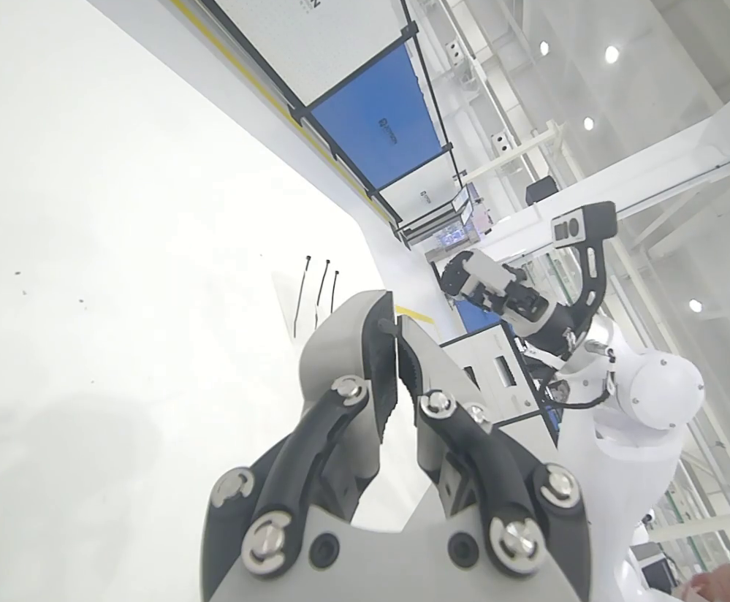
Find the difference in distance from the camera, the surface at x=701, y=475 versus the surface at x=146, y=581. Give it in mm. Digits only.
=> 3332
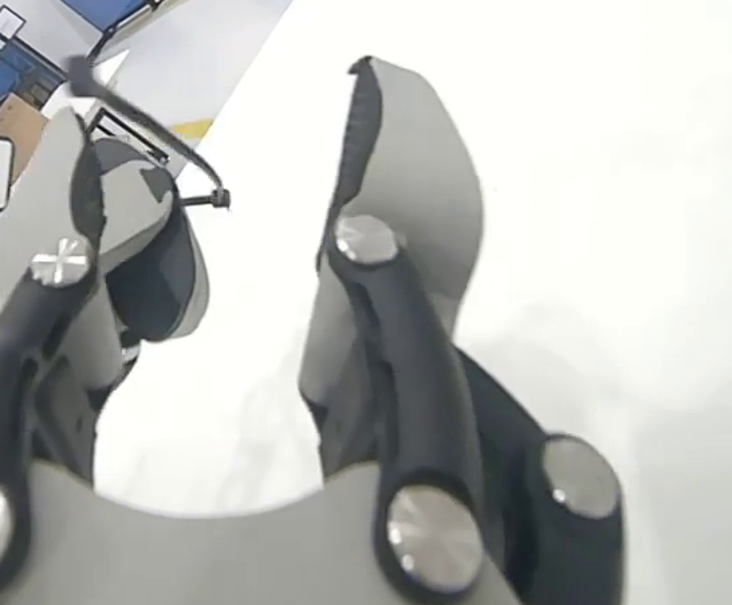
Find the difference in distance from the camera, the surface at x=240, y=290 versus the surface at x=51, y=275. Give it in mm. Digits only.
=> 342
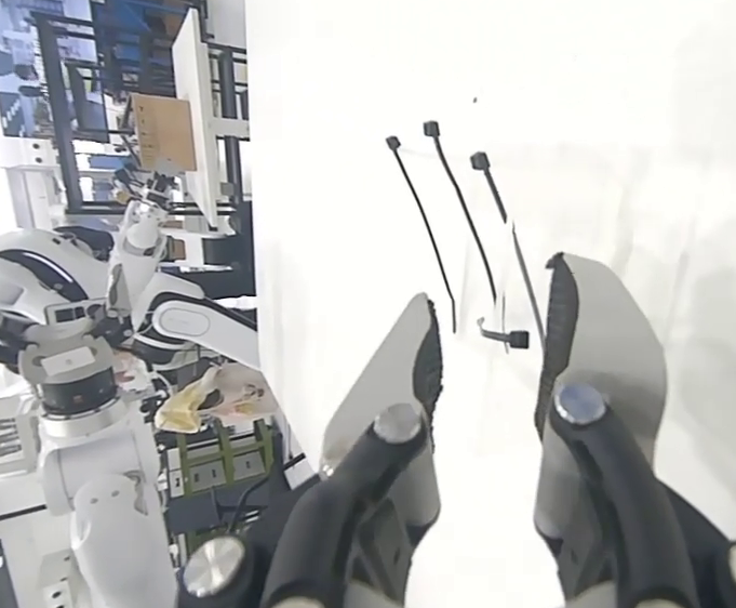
Find the difference in distance from the camera, the surface at x=618, y=24 versus the surface at x=584, y=589. Give it in mm. Digits only.
=> 59
